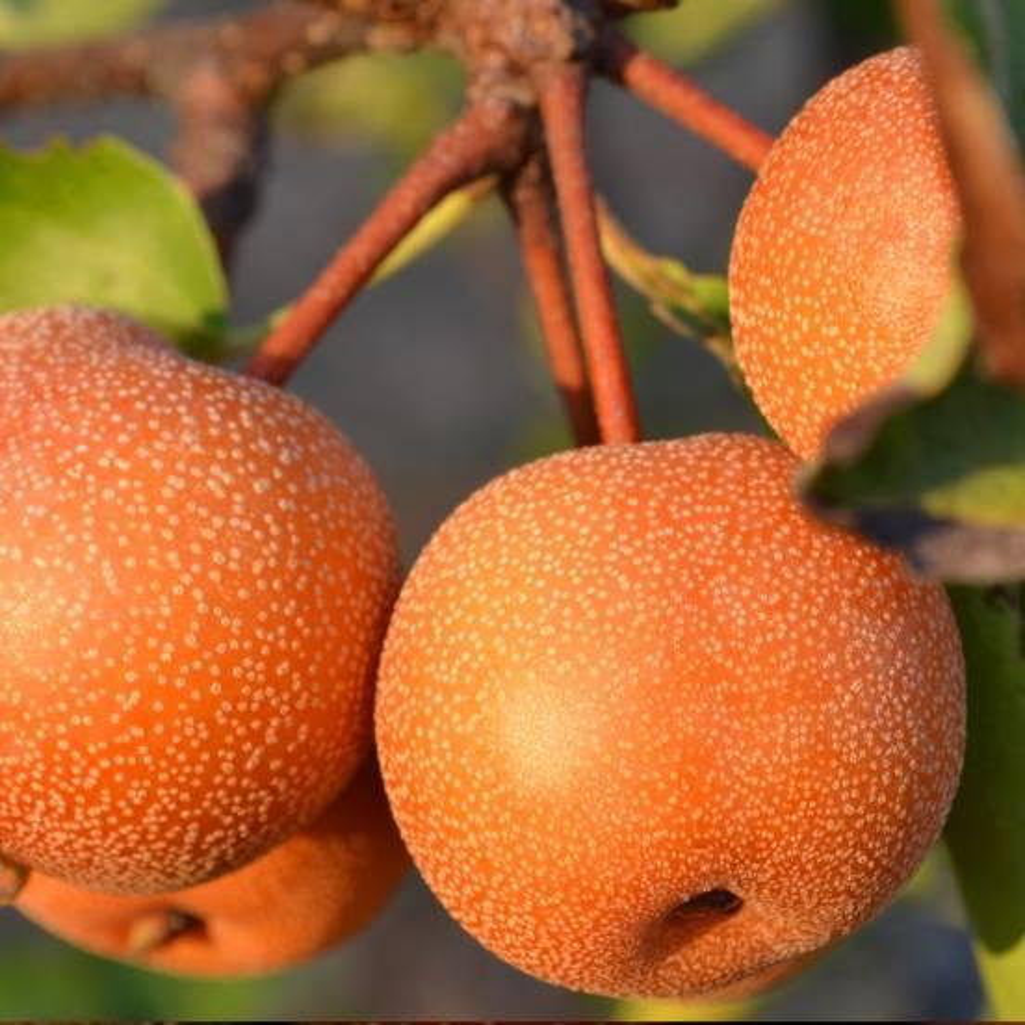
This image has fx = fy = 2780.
[request] I want to know how far the reddish brown stem at (x=587, y=253) is from the camera. Use a full sentence.
[reply] The reddish brown stem at (x=587, y=253) is at a depth of 37.1 centimetres.
[request] In this picture, how far from the camera is point (x=732, y=565)? Use a full sentence.
[reply] Seen from the camera, point (x=732, y=565) lies at a depth of 33.1 centimetres.
[request] Which is further off, point (x=843, y=30) or the ripe orange pear at (x=665, y=719)? Use a full sentence.
[reply] Of point (x=843, y=30) and the ripe orange pear at (x=665, y=719), the one sitting further away is point (x=843, y=30).
[request] If you measured straight from the reddish brown stem at (x=587, y=253) to the ripe orange pear at (x=665, y=719) with a ruler, what would you get? Use a full sentence.
[reply] The vector from the reddish brown stem at (x=587, y=253) to the ripe orange pear at (x=665, y=719) has a length of 7.5 centimetres.
[request] Find the depth of point (x=214, y=507). Tell me briefly.
[reply] The range from the camera to point (x=214, y=507) is 34.5 centimetres.
